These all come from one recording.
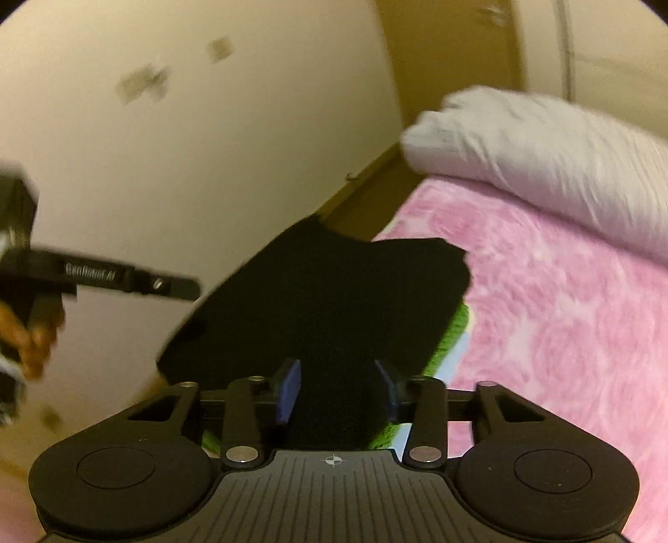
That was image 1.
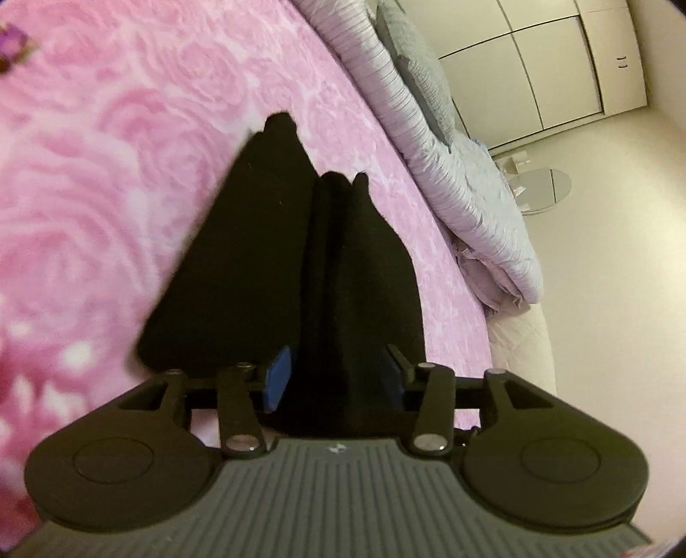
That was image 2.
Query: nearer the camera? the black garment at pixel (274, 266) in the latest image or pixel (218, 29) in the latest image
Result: Should be the black garment at pixel (274, 266) in the latest image.
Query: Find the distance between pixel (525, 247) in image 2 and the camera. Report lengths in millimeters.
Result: Close to 1064 millimeters.
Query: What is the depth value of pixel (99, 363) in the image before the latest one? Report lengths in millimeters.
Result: Estimated at 913 millimeters.
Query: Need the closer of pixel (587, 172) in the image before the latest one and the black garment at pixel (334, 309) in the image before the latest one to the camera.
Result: That's the black garment at pixel (334, 309) in the image before the latest one.
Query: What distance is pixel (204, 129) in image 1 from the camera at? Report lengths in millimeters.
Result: It's 997 millimeters away.
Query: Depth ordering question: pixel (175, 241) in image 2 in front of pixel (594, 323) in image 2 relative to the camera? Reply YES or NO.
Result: YES
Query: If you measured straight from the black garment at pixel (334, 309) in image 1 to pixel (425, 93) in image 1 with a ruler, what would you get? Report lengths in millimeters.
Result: Somewhere around 2029 millimeters.
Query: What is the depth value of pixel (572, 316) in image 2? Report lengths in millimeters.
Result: Depth: 1267 millimeters.
